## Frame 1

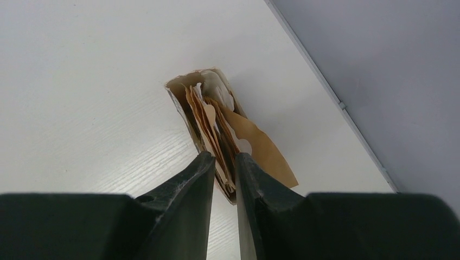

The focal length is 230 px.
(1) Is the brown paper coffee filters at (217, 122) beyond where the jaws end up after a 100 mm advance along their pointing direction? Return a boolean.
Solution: false
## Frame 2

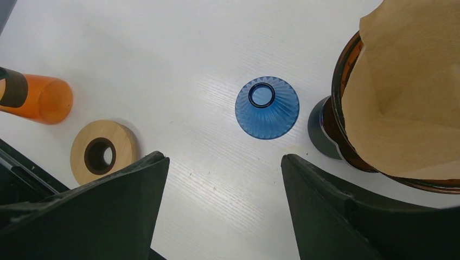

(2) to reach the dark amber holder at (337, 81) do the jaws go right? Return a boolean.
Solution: true
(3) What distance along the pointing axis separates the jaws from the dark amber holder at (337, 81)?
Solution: about 21 mm
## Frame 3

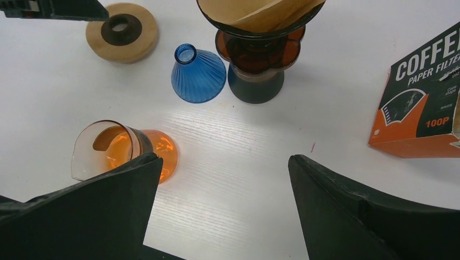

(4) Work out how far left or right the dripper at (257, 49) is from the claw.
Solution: right by 31 mm
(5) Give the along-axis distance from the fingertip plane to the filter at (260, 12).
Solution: about 75 mm
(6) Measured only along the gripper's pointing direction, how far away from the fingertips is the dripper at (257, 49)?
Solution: about 120 mm
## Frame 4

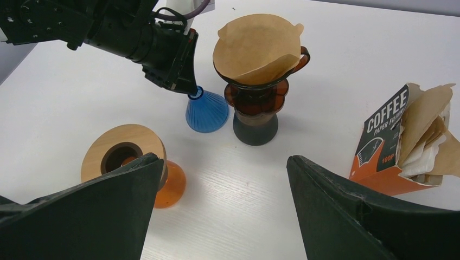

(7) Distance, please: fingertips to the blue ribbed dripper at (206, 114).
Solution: about 325 mm
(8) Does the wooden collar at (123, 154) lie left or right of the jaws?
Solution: left
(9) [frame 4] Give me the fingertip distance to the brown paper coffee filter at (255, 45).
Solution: about 221 mm
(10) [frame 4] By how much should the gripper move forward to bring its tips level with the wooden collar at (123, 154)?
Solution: about 107 mm
